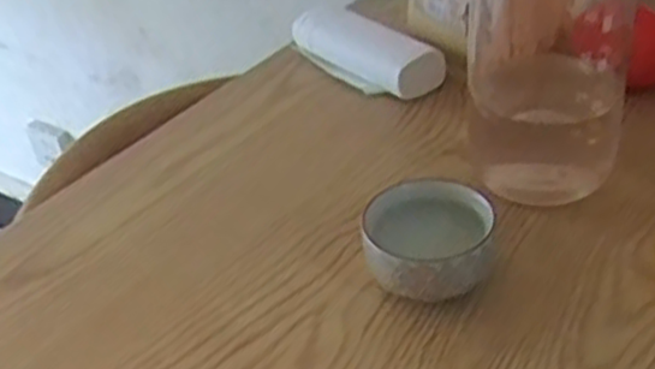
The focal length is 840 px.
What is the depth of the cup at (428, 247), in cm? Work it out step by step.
Opposite edges: (362, 240), (495, 240)
Physical size ≈ 8.4 cm
Size in pixels = 495 - 362 = 133 px
Distance = focal length · physical size / size in pixels = 840 · 8.4 / 133 = 53.1 cm
